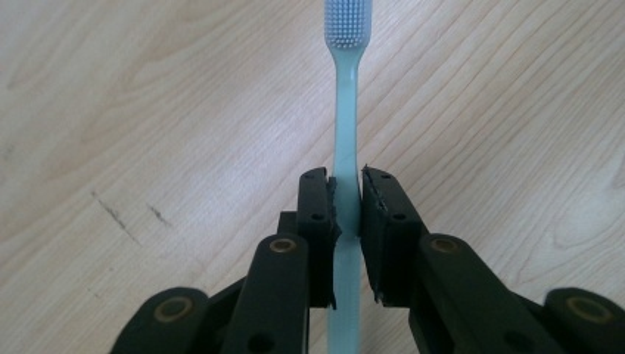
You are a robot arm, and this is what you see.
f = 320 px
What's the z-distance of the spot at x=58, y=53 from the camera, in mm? About 187 mm
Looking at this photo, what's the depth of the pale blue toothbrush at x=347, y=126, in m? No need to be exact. About 0.10 m
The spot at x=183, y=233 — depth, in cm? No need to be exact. About 19 cm
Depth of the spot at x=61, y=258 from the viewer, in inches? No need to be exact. About 8 in
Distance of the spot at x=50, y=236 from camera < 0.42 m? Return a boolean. True
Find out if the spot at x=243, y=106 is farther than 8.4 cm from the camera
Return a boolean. True
